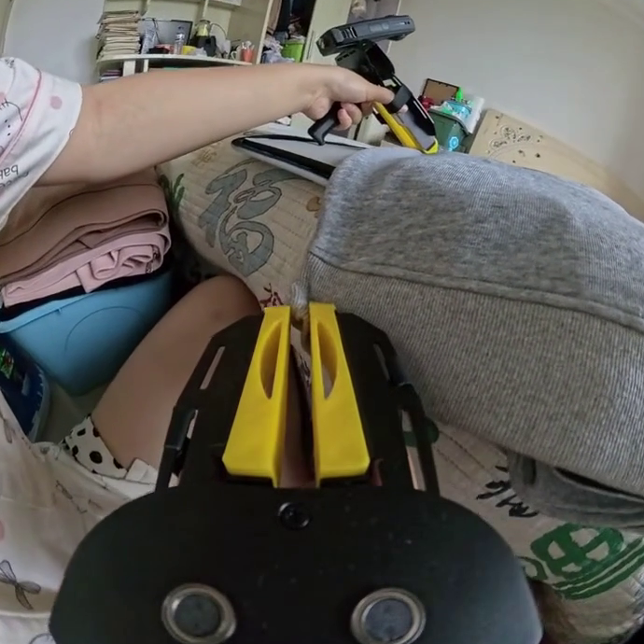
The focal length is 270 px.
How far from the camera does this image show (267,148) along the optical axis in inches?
11.18

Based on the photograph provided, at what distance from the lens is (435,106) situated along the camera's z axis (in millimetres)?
1872

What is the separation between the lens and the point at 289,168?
267 millimetres

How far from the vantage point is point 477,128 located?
1976mm

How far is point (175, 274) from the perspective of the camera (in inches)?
19.69

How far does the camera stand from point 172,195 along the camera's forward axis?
1.364 ft
